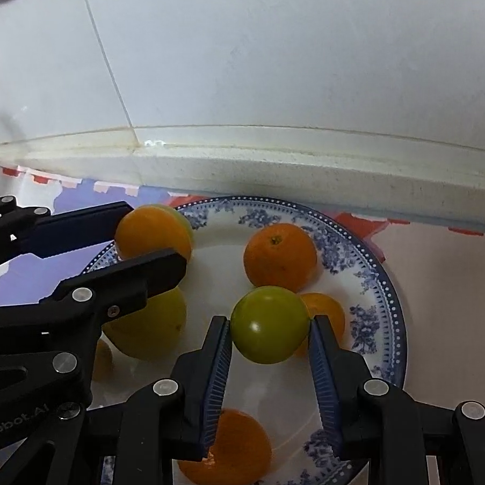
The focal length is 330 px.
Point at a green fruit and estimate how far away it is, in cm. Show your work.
Position in the image: (269, 325)
Opposite edges: (240, 352), (297, 295)
Size in pixels = √((297 - 240)² + (352 - 295)²) = 81 px
Actual size ≈ 2.9 cm
Distance = focal length · actual size / size in pixels = 330 · 2.9 / 81 = 11.8 cm
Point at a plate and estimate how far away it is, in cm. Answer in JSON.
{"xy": [278, 393], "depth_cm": 15.3}
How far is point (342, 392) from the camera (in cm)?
7.6
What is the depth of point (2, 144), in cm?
35.2
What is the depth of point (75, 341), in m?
0.082
